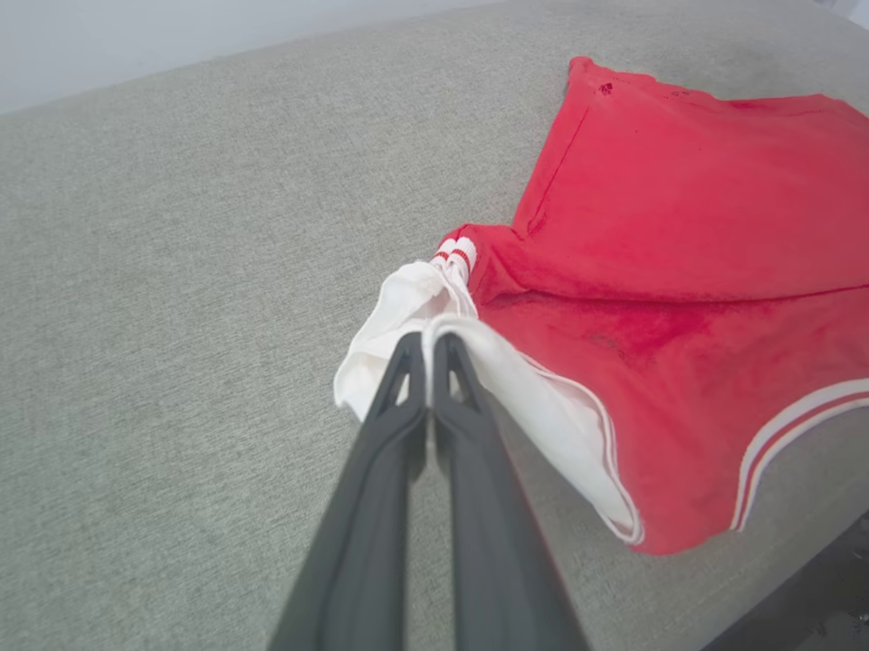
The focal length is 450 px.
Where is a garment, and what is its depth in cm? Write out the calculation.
Location: (710, 283)
Edges: (539, 156), (864, 405)
Size in pixels = √((864 − 539)² + (405 − 156)²) = 409 px
Real size ≈ 23.0 cm
Distance from the camera = focal length × real size ÷ size in pixels = 450 × 23.0 ÷ 409 = 25.3 cm
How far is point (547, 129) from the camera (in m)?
0.313
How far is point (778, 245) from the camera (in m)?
0.259
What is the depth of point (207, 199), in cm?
26.7
